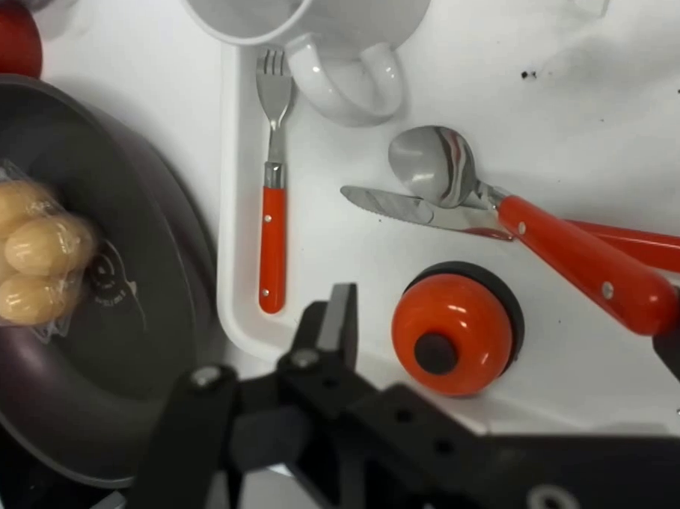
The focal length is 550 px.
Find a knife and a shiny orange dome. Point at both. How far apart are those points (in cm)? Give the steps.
Knife: pixel (658, 247), depth ≈ 24.5 cm
Shiny orange dome: pixel (464, 308), depth ≈ 27.1 cm
Offset across the image ≈ 8.9 cm
Depth offset = 27.1 - 24.5 = 2.6 cm
Distance = √(offset across the image² + depth offset²) = √(8.9² + 2.6²) = 9.3 cm
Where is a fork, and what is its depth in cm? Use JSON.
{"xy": [274, 233], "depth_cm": 35.5}
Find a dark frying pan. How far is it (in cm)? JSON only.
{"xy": [124, 383], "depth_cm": 47.2}
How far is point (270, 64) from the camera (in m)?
0.33
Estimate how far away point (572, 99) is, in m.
0.26
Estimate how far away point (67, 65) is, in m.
0.42
